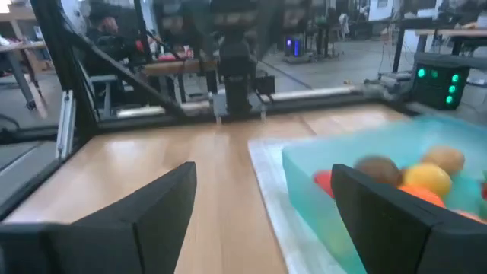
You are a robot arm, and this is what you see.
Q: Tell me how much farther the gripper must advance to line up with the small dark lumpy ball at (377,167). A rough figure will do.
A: About 152 mm.
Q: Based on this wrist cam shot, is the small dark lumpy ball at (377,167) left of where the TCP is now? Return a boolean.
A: False
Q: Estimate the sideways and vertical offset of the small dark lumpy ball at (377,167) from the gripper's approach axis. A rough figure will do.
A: Right: 143 mm / down: 77 mm.
